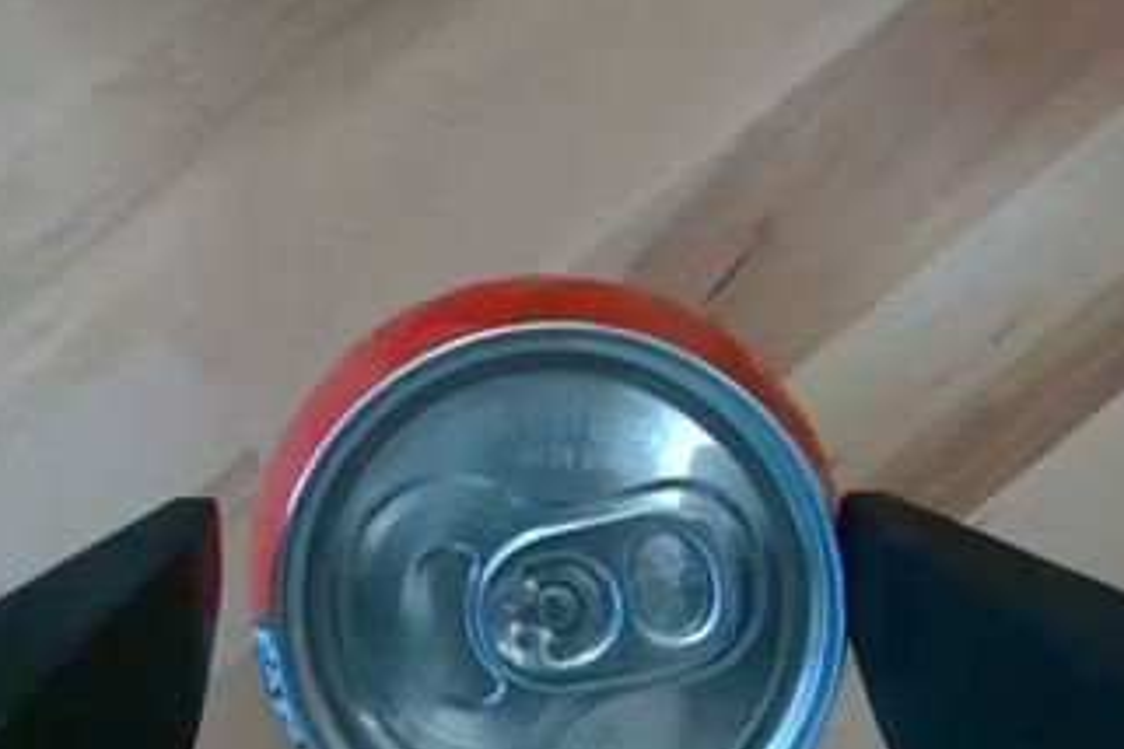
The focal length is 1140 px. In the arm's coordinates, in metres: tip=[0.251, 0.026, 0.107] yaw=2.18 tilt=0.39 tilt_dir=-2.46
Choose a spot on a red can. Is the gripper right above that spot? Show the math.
Red can: pixel (551, 586)
Where the gripper would land: (539, 550)
Gap right in the picture ≈ 0.001 m
Gap up in the picture ≈ -0.003 m
Picture right, in the arm's axes = (cos(yaw), sin(yaw)) = (cos(2.18), sin(2.18)) = (-0.572, 0.820)
Picture up, in the arm's axes = (-sin(yaw), cos(yaw)) = (-0.820, -0.572)
Move = gap right × picture right + gap up × picture up = 0.001 × (-0.572, 0.820) + (-0.003) × (-0.820, -0.572) = (0.002, 0.003) m
New position = tip + move = (0.251, 0.026) + (0.002, 0.003) = (0.253, 0.029) m
Length of the move = √(0.002² + 0.003²) = 0.004 m
Lined up (within 0.02 m)? 0.004 < 0.02, so yes
